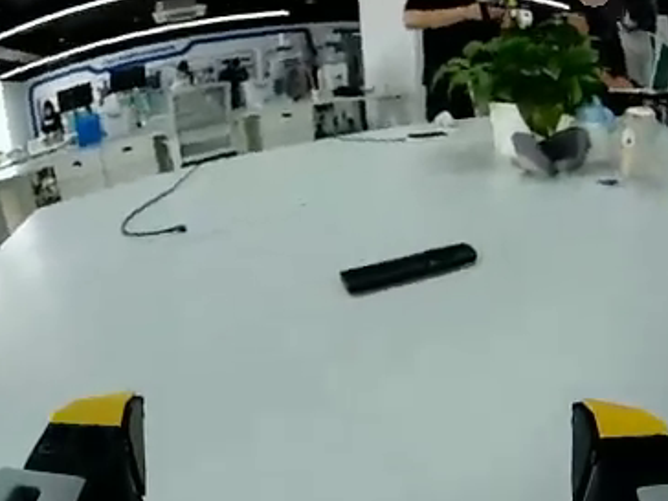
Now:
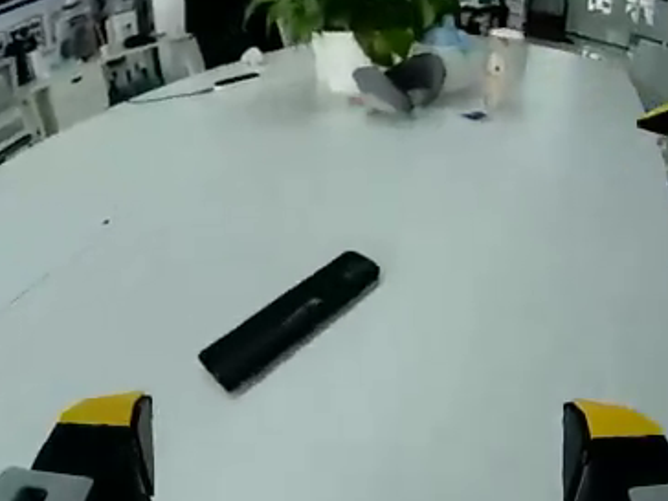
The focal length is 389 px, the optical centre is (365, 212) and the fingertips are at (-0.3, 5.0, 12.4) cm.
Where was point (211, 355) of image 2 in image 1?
[349, 273]
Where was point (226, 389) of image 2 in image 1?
[350, 292]
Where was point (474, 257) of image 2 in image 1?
[553, 267]
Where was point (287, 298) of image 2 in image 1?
[414, 256]
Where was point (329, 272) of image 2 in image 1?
[447, 250]
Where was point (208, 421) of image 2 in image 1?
[329, 310]
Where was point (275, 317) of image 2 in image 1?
[401, 264]
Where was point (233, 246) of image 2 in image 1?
[389, 231]
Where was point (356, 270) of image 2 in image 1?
[464, 254]
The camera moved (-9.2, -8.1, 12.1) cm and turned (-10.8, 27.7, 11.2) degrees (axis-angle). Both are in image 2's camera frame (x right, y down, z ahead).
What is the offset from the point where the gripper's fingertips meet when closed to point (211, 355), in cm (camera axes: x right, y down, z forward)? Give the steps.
Match in image 1: (349, 273)
Lens distortion: too large to triangulate
Depth ≈ 22.7 cm
Right of the camera ≈ -10.0 cm
Down from the camera ≈ 9.2 cm
Offset = (right, down, depth) − fingertips = (-10.0, 9.2, 22.7) − (-0.3, 5.0, 12.4) = (-9.7, 4.2, 10.3) cm
Is that point where the fingertips would close? no
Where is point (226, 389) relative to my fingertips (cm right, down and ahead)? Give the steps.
Match in image 1: (350, 292)
Lens distortion: too large to triangulate
Depth ≈ 21.1 cm
Right of the camera ≈ -8.5 cm
Down from the camera ≈ 10.9 cm
Offset = (right, down, depth) − fingertips = (-8.5, 10.9, 21.1) − (-0.3, 5.0, 12.4) = (-8.2, 5.9, 8.7) cm
Is that point where the fingertips would close? no
